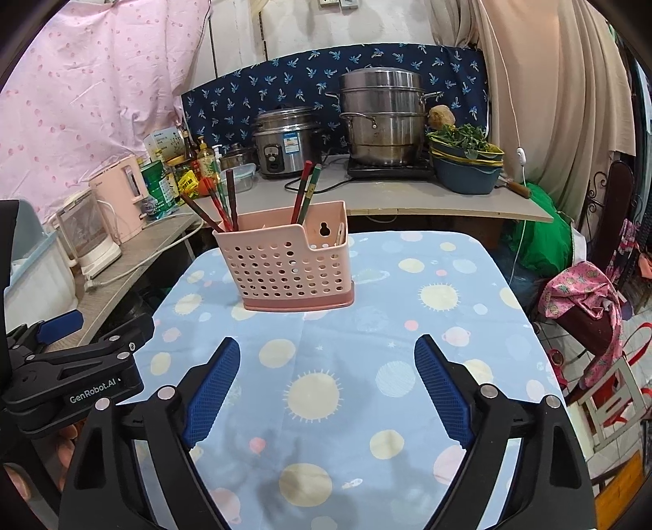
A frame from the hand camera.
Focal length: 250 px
Taking depth into account, the pink perforated utensil basket at (287, 265) and pixel (344, 84) are 0.657 m apart.
Taking depth into account, pixel (159, 179) and the blue planet-print cloth at (367, 326) are 0.840 m apart.
Taking depth into account, pixel (115, 223) and pixel (327, 146) are 0.942 m apart.
Taking depth into account, pixel (488, 427) and pixel (226, 85) are 1.347 m apart.
